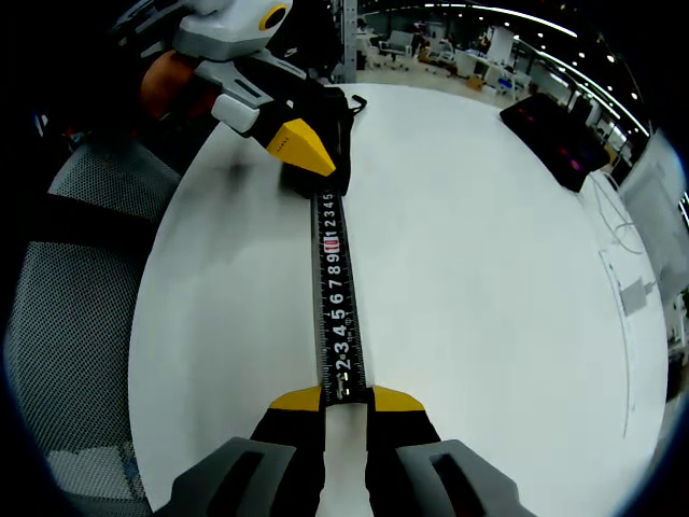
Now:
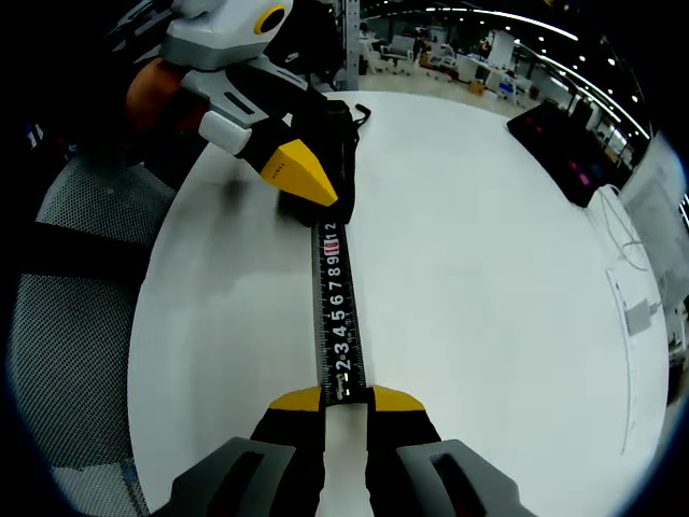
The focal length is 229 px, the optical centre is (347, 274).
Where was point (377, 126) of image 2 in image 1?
[373, 115]
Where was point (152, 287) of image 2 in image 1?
[156, 262]
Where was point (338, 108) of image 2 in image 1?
[335, 93]
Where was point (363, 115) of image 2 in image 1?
[359, 105]
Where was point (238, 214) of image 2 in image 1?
[241, 193]
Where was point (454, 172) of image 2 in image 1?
[446, 156]
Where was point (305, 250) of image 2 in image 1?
[304, 222]
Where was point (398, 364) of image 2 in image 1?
[392, 325]
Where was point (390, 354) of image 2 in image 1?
[384, 315]
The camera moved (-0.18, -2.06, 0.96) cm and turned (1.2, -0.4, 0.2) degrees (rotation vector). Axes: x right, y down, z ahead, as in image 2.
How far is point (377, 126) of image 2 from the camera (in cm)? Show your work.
In image 1: (373, 115)
Lens distortion: too large to triangulate
Estimated depth ≈ 26.6 cm
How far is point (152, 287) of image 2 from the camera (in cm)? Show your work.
In image 1: (156, 262)
Lens distortion: too large to triangulate
Estimated depth ≈ 16.3 cm
